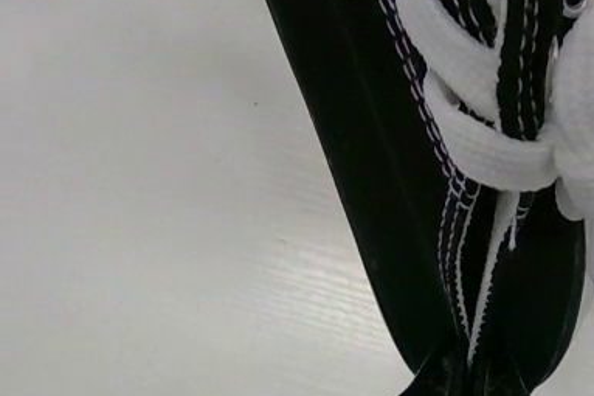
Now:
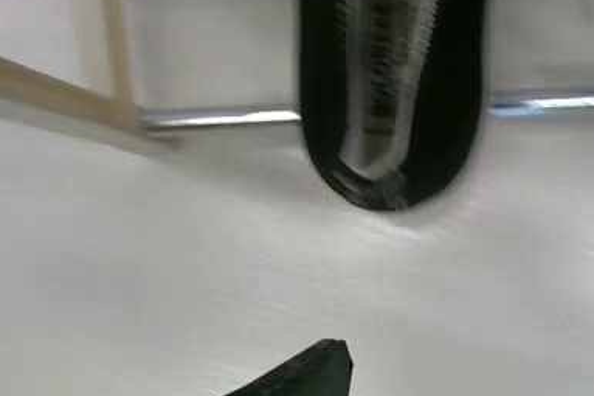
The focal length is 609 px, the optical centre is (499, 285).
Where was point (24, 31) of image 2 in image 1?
out of view
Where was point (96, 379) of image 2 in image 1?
[96, 154]
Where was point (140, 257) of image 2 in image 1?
[129, 11]
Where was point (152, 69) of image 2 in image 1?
out of view
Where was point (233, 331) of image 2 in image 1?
[233, 103]
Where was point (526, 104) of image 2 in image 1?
out of view
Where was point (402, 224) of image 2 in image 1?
out of view
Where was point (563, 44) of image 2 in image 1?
out of view
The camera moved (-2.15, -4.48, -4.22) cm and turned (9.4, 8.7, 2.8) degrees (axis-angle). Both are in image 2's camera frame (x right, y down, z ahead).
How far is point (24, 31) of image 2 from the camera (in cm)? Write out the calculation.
Same point in image 1: out of view, so can't triangulate
Estimated depth ≈ 23.9 cm
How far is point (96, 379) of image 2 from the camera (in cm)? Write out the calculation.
Same point in image 1: (96, 154)
Lens distortion: small
Without the rotation = (96, 154) rotated by (-9.4, -8.7, -2.8) degrees = (-47, 270)
Shift in x = -47 − 96 = -143 px
Pixels from centre = -47 − 499 = -546 px
Depth = (focal length × move right − pixels from centre × move ahead) ÷ shift = (609 × (-2.15) − (-546) × (-4.22)) ÷ (-143) = (-1309.35 − 2304.12) ÷ (-143) = -3613.47 ÷ (-143) = 25.3 cm
